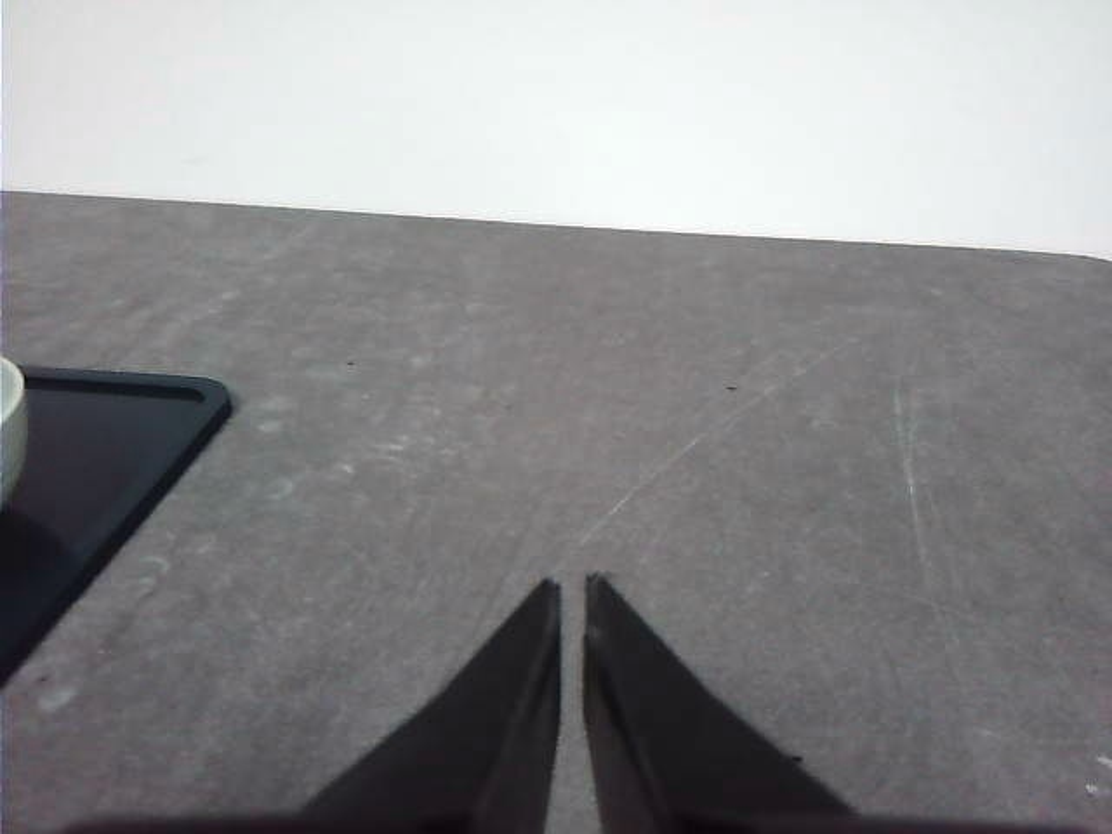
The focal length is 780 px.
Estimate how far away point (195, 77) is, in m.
0.66
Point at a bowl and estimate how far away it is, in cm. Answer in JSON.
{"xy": [7, 435], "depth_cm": 28.7}
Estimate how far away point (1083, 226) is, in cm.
68.8
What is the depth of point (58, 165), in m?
0.71
